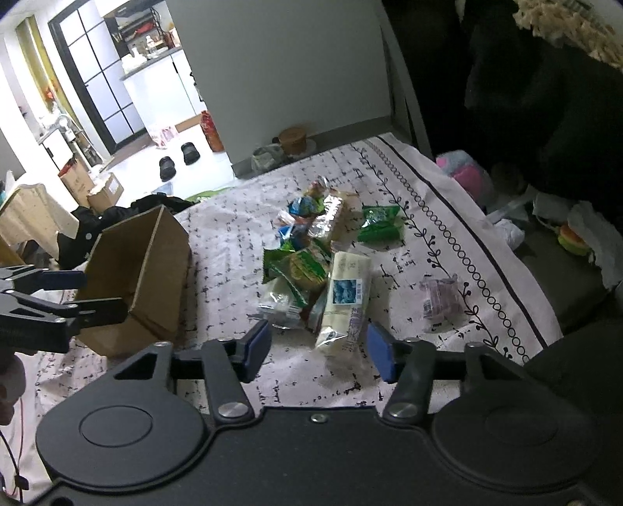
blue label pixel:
345,300
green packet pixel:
380,224
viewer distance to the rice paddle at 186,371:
Rice paddle not visible.
